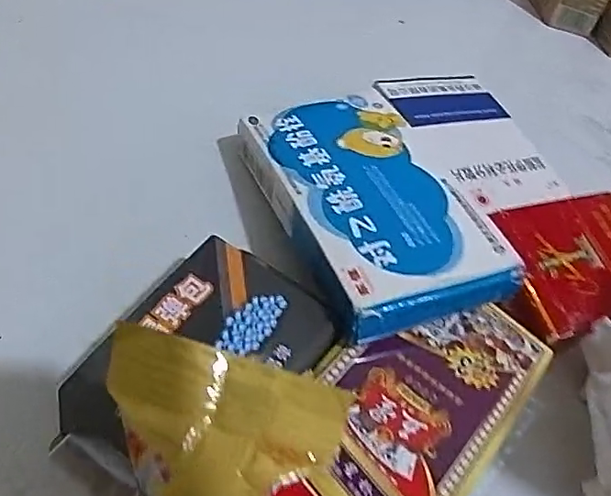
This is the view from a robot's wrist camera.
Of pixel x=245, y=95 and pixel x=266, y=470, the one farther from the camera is pixel x=245, y=95.
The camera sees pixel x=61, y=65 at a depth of 26.9 cm.
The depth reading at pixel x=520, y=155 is 24.3 cm.
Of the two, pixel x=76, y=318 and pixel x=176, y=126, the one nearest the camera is pixel x=76, y=318.
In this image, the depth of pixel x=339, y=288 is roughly 16.7 cm.
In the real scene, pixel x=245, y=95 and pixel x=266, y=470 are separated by 21.6 cm, point to point.
